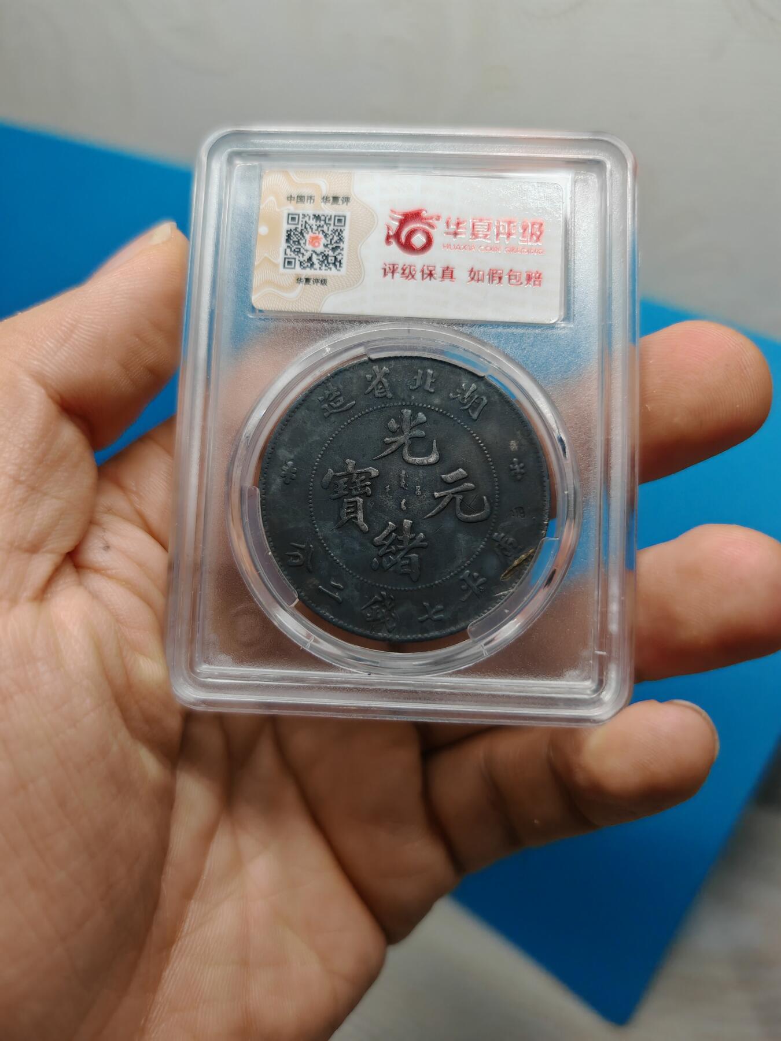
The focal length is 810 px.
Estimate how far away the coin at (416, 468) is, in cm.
11.1
